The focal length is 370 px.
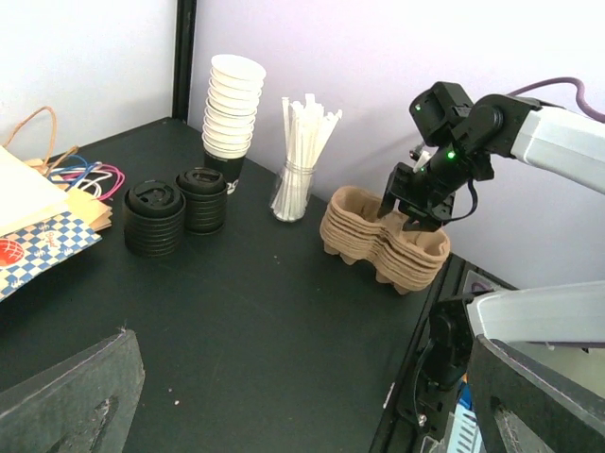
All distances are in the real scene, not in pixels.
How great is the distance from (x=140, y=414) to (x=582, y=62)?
2.549 feet

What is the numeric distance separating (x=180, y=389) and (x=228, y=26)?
716mm

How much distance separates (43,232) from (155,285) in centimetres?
16.7

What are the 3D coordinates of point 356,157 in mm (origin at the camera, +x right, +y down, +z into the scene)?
(113, -154, 794)

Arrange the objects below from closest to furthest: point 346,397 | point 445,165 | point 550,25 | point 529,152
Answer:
point 529,152
point 445,165
point 346,397
point 550,25

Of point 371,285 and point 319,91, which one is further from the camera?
point 319,91

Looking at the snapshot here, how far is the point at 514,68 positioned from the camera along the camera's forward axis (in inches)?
23.49

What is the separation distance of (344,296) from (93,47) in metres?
0.64

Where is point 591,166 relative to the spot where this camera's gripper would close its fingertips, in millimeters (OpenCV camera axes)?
(263, -90, 240)

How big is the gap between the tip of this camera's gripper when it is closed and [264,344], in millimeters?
446

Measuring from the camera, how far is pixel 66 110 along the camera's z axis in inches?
27.03

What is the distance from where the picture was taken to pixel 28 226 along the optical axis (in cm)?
50.9

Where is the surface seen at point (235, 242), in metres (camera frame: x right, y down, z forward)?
(-0.120, 0.023, 0.650)

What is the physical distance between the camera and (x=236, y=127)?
25.18 inches

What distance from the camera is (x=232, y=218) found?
0.69 metres

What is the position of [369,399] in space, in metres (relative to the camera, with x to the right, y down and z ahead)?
(0.088, 0.232, 0.499)

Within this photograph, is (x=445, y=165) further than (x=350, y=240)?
No

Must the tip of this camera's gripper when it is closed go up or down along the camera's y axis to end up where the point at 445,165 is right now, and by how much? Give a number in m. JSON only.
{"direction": "up", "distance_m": 0.111}

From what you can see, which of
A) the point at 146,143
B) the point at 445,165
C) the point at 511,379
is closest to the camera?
the point at 511,379

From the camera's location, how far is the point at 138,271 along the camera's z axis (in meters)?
0.55

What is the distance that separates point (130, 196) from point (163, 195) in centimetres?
4.4

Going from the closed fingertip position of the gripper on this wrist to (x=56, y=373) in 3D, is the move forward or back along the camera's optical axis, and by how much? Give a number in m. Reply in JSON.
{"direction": "back", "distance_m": 0.026}

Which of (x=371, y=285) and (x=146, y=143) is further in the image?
(x=146, y=143)

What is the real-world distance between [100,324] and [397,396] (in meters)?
0.41

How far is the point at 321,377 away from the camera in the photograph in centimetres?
50.4

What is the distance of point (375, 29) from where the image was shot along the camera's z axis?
663mm

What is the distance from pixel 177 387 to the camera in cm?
44.6
